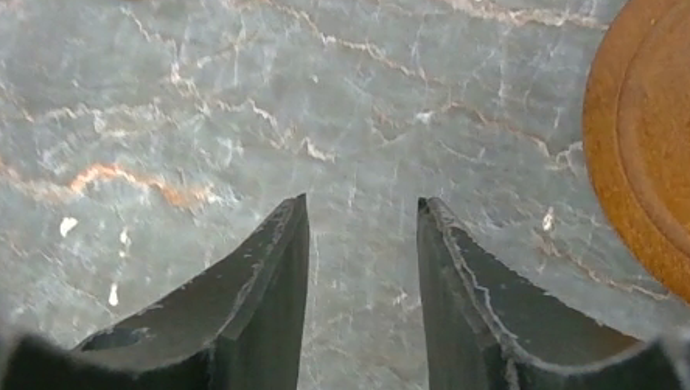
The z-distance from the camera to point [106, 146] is 30.2 cm.
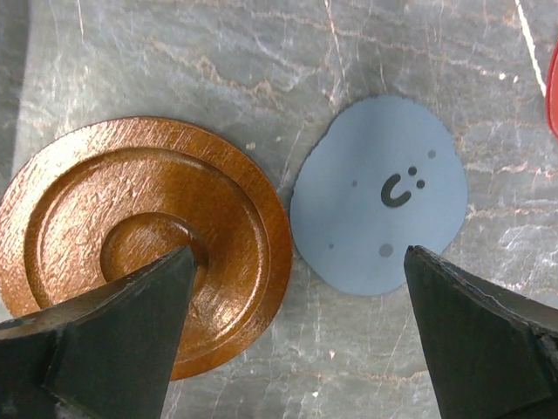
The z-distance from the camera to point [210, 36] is 13.9 cm.
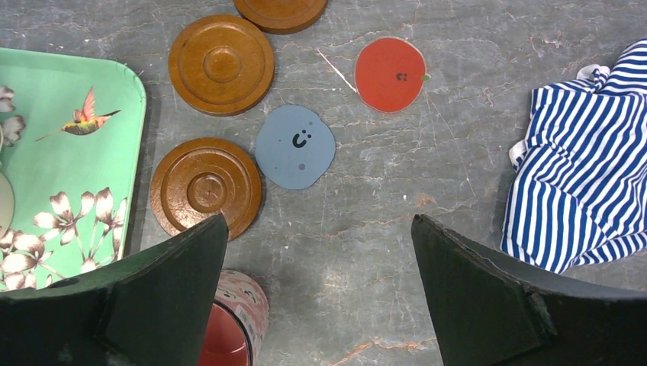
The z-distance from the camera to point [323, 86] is 35.8 cm.
